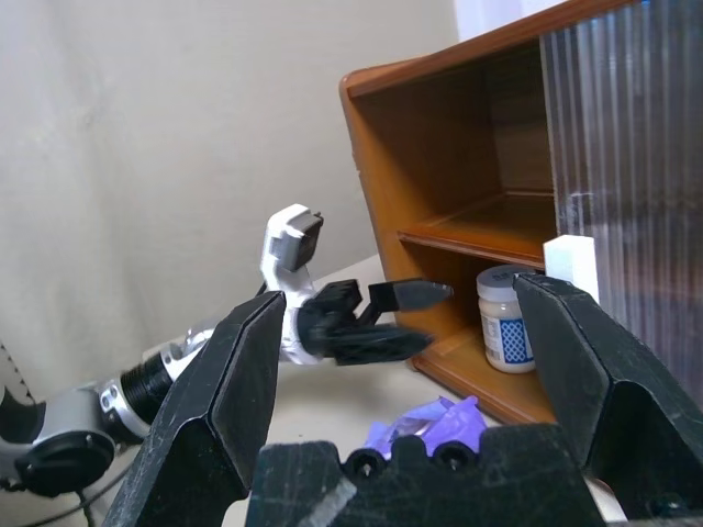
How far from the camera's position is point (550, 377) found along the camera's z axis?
3.34 inches

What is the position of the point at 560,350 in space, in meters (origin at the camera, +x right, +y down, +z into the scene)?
(0.040, 0.016, 0.080)

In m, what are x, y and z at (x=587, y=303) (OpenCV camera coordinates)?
(0.046, 0.008, 0.082)

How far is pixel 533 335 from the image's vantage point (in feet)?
0.309

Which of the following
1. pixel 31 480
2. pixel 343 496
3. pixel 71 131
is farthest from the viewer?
pixel 71 131

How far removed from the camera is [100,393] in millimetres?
309

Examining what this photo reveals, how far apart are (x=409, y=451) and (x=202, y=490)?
0.032 metres

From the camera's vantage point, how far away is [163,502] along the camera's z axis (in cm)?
5.8

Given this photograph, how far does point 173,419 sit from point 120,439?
11.31 inches

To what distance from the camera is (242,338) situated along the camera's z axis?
0.266 ft

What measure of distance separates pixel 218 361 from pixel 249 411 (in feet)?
0.036

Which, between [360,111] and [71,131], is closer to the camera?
[360,111]

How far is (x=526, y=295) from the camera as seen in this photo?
0.321 ft

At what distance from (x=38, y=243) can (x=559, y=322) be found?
2.388 ft

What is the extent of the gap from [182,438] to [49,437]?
0.283 metres

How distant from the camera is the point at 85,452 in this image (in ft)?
0.915

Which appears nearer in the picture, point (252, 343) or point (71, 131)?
point (252, 343)

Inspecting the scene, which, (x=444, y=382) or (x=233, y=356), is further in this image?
(x=444, y=382)

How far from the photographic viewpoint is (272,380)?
91mm

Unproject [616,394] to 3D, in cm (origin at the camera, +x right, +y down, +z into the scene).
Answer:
(4.0, 2.0, 6.5)

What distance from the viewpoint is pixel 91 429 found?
0.930ft

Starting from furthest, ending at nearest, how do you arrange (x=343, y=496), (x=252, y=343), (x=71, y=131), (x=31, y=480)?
(x=71, y=131) → (x=31, y=480) → (x=252, y=343) → (x=343, y=496)

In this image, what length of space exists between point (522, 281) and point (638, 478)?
4.5 centimetres
